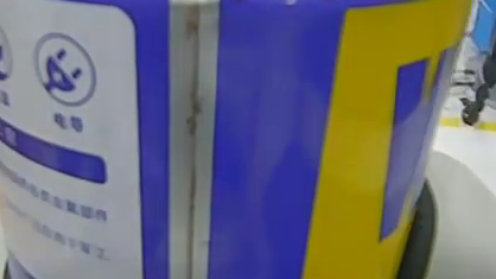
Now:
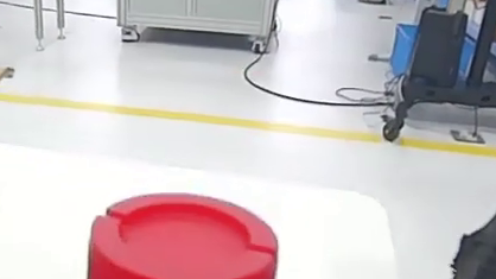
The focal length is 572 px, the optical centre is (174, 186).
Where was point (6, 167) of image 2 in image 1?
hidden
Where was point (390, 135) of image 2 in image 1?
[470, 119]
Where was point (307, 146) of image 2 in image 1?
hidden
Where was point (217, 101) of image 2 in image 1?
hidden
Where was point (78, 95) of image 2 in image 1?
hidden
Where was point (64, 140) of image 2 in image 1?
hidden
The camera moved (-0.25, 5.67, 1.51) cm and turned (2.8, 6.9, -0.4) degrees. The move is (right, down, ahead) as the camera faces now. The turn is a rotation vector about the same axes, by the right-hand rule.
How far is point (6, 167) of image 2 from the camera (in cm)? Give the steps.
In image 1: hidden, so can't triangulate
Estimated depth ≈ 52.4 cm
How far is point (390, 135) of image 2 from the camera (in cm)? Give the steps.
In image 1: (470, 119)
Lens distortion: too large to triangulate
Estimated depth ≈ 221.1 cm
